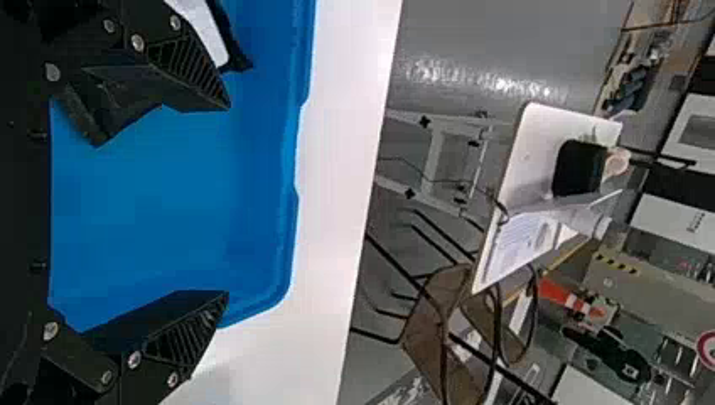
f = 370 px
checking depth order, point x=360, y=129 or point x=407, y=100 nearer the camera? point x=360, y=129
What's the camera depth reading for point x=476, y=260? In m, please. ~1.10 m
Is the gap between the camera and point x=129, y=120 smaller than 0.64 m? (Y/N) Y
